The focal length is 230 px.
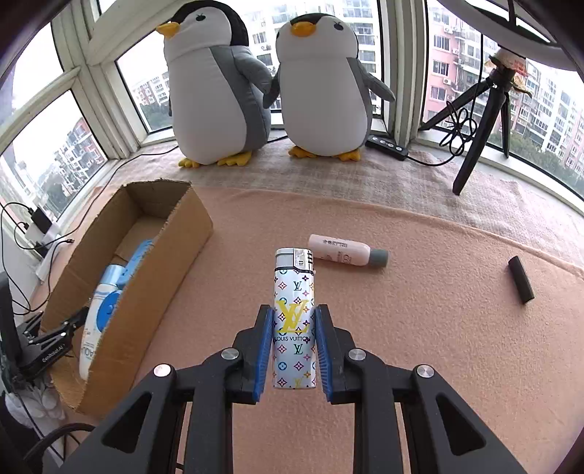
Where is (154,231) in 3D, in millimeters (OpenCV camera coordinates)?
(-188, -29, 264)

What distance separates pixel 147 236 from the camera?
0.261m

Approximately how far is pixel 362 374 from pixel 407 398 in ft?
0.068

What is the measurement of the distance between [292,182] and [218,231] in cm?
11.1

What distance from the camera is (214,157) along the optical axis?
326 millimetres

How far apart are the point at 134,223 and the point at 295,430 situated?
339 mm

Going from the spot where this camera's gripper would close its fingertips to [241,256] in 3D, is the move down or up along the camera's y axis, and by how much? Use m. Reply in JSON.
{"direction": "up", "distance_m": 0.034}

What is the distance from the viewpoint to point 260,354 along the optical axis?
0.079m

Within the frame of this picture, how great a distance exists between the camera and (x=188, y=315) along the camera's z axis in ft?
0.636

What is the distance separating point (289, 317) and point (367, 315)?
3.51 inches

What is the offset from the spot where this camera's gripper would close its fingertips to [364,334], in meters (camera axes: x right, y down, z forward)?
(0.054, 0.027, 0.034)

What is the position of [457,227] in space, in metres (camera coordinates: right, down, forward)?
(0.181, -0.028, 0.200)

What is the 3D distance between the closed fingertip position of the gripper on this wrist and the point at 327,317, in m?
0.031

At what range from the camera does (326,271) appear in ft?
0.656

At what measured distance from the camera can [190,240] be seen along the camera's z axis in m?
0.212

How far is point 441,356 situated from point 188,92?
0.430m

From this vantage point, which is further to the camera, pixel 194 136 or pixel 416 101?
pixel 194 136

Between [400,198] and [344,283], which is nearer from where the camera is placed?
[344,283]

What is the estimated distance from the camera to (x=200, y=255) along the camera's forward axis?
0.233 metres

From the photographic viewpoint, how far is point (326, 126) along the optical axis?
0.253 meters

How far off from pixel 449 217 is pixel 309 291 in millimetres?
206

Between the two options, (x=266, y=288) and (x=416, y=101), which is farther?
(x=416, y=101)

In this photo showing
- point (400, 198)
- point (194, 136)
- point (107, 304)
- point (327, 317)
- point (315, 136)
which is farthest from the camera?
point (194, 136)

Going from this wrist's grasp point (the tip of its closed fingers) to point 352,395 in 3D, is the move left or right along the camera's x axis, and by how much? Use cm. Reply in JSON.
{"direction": "right", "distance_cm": 1.9}

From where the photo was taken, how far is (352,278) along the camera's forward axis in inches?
7.53

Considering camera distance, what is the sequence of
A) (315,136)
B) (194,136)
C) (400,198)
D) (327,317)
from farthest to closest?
(194,136)
(315,136)
(400,198)
(327,317)

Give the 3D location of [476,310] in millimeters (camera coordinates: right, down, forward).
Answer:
(166, 52, 150)
